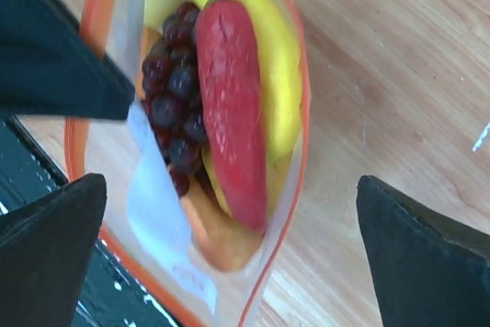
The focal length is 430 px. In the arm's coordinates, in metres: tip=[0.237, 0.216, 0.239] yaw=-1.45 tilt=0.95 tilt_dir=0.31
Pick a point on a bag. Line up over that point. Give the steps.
Bag: at (232, 195)
Going straight down, the gripper lands at: (271, 176)
Gap right in the picture: about -0.017 m
Gap up in the picture: about -0.010 m
Picture right, in the arm's axes = (cos(yaw), sin(yaw)) = (cos(-1.45), sin(-1.45)) = (0.121, -0.993)
Picture up, in the arm's axes = (-sin(yaw), cos(yaw)) = (0.993, 0.121)
Move = gap right * picture right + gap up * picture up = -0.017 * (0.121, -0.993) + (-0.010) * (0.993, 0.121) = (-0.012, 0.016) m
Goal = tip + move = (0.237, 0.216) + (-0.012, 0.016) = (0.225, 0.232) m
Distance to move = sqrt((-0.012)^2 + 0.016^2) = 0.02000 m
Already lined up (within 0.02 m)? 0.02000 >= 0.02, so no
